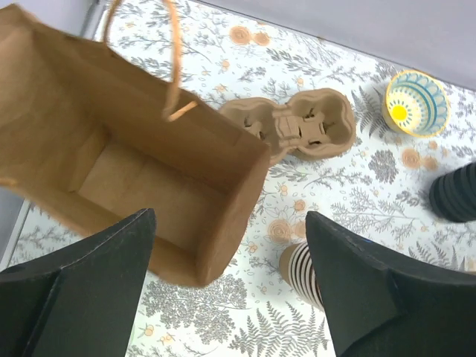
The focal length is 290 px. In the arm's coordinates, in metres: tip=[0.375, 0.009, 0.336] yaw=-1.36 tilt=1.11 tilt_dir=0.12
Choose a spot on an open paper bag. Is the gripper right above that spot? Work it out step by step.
Open paper bag: at (111, 164)
Where the gripper would land: (196, 236)
Error right in the image ≈ -0.134 m
Error up in the image ≈ 0.107 m
Image right, in the arm's axes = (cos(yaw), sin(yaw)) = (cos(-1.36), sin(-1.36)) = (0.209, -0.978)
Image up, in the arm's axes = (-sin(yaw), cos(yaw)) = (0.978, 0.209)
Move = error right × image right + error up × image up = -0.134 × (0.209, -0.978) + 0.107 × (0.978, 0.209) = (0.077, 0.153) m
Target = tip + move = (0.375, 0.009) + (0.077, 0.153) = (0.452, 0.162) m
Distance to move = √(0.077² + 0.153²) = 0.171 m
Lined up (within 0.02 m)? 0.171 ≥ 0.02, so no
